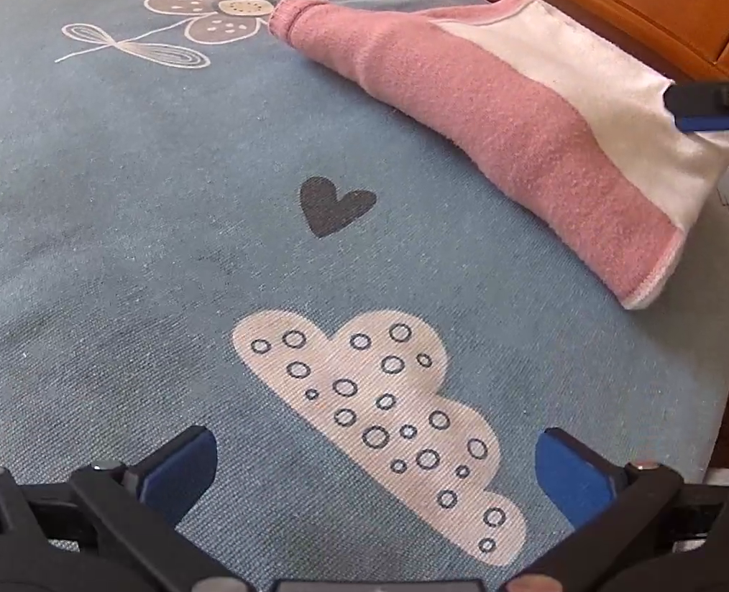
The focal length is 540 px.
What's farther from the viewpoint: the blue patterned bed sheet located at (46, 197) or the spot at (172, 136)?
The spot at (172, 136).
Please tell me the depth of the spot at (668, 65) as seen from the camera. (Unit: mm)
473 millimeters.
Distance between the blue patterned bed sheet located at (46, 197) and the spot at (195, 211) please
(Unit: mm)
73 millimeters.
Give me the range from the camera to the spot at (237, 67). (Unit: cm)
32.0 centimeters.
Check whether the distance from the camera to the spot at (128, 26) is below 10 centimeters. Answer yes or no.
No.
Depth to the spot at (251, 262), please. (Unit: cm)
21.9 centimeters.
